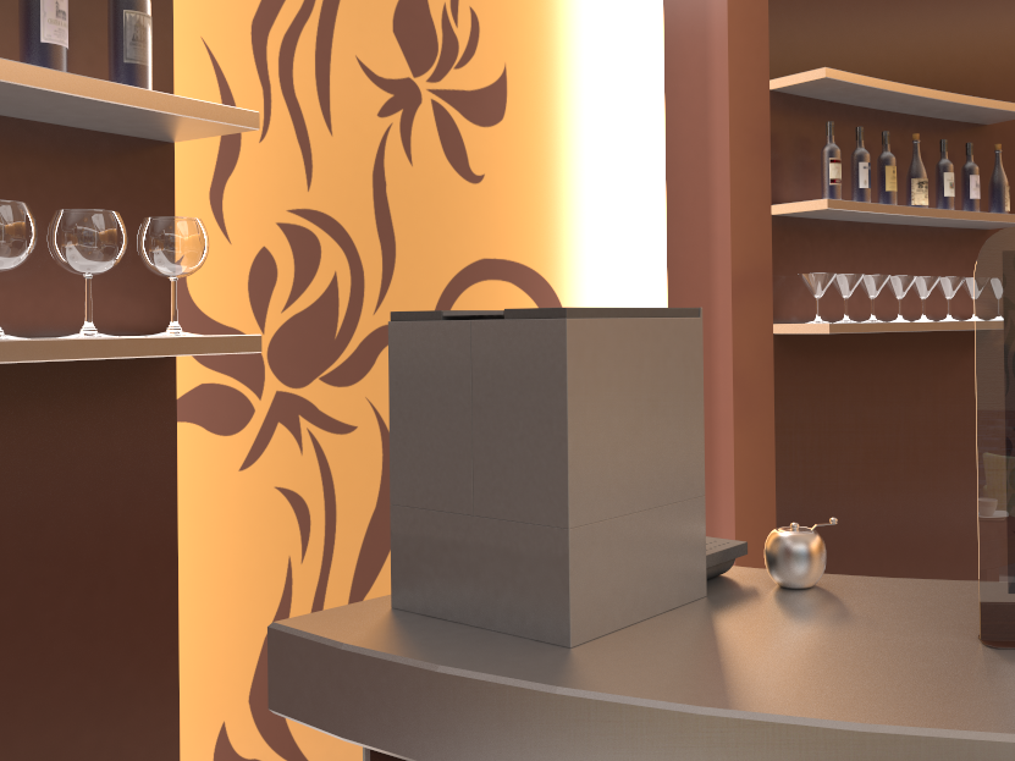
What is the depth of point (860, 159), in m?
3.929
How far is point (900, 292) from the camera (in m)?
4.037
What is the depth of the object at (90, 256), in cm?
188.7
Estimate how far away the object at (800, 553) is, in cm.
132.2
